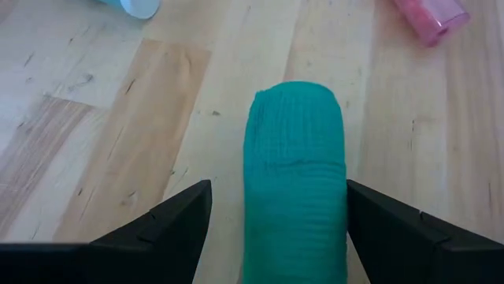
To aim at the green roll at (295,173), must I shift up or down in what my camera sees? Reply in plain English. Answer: Needs to go up.
